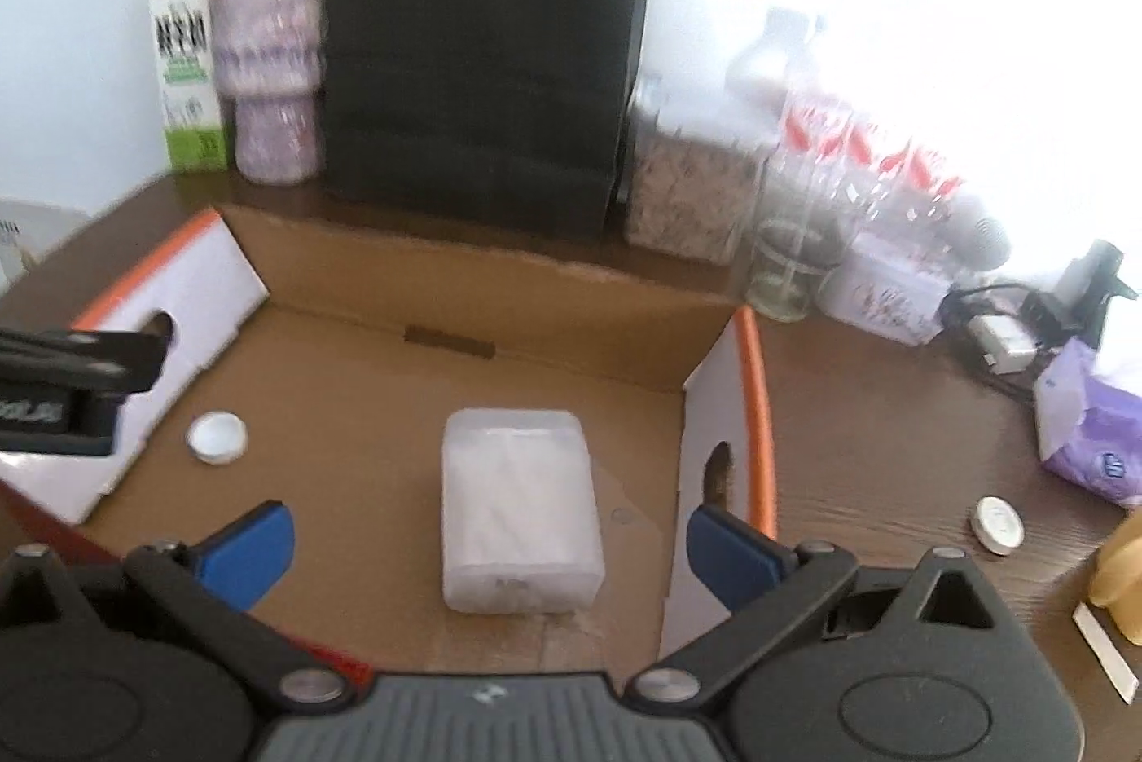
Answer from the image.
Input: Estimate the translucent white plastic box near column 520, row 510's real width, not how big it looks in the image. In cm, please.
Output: Around 6.4 cm
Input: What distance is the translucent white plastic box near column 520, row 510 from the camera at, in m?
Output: Around 0.237 m
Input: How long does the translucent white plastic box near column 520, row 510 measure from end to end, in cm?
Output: Around 9.0 cm
